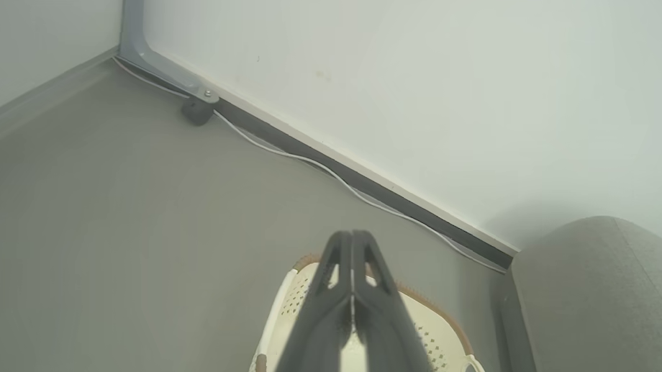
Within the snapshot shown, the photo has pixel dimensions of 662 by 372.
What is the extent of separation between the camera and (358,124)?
0.798 metres

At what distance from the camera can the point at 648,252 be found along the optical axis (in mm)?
542

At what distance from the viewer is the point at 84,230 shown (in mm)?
537

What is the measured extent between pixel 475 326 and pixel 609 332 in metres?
0.294

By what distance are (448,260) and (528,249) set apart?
0.632 ft

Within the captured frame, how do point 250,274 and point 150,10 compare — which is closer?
point 250,274

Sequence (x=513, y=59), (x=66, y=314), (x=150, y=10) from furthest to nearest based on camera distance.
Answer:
(x=150, y=10) → (x=513, y=59) → (x=66, y=314)

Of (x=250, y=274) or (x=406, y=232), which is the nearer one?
(x=250, y=274)

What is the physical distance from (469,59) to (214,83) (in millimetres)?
537

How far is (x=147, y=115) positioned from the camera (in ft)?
2.479

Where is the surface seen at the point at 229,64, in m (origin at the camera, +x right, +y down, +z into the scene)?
(-0.212, -0.257, 0.781)

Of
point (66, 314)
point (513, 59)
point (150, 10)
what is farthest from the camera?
point (150, 10)

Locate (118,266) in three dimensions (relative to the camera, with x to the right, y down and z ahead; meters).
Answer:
(-0.309, 0.118, 0.521)

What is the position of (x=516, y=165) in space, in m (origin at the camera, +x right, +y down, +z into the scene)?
(0.419, -0.049, 0.766)

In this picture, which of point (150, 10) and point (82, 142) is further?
point (150, 10)

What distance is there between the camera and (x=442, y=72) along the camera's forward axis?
0.687 metres

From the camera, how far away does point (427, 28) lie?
0.647 meters

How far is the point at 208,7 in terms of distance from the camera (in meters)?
0.716

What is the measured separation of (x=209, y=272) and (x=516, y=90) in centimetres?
65.4

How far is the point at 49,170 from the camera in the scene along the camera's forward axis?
581mm

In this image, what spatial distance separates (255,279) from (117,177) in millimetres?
295

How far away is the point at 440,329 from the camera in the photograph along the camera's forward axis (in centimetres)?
52.2

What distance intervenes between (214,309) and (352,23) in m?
0.555
